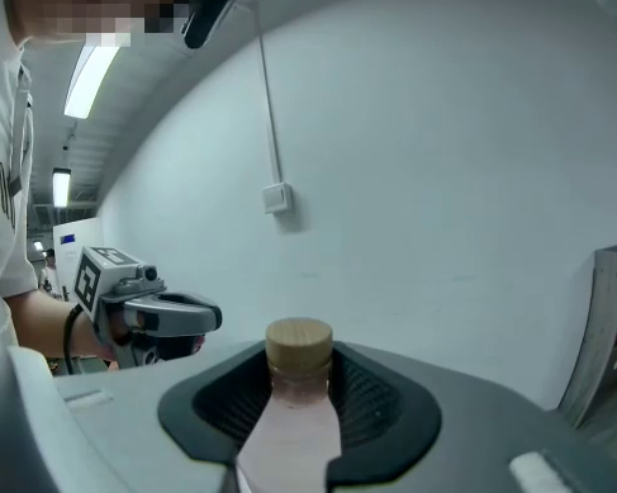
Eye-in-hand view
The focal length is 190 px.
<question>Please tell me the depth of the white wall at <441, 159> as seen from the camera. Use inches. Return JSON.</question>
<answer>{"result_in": 17.5}</answer>
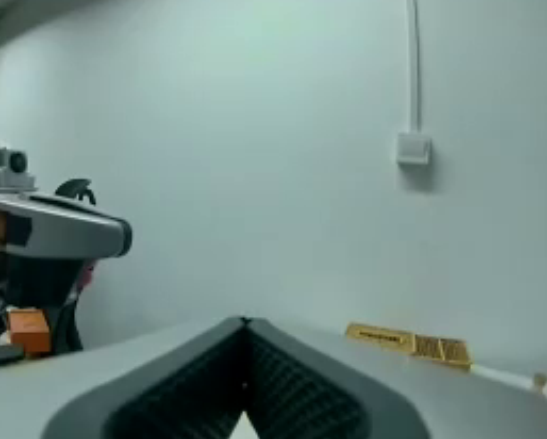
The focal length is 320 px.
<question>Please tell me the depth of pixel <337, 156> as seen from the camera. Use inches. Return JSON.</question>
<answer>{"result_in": 37.9}</answer>
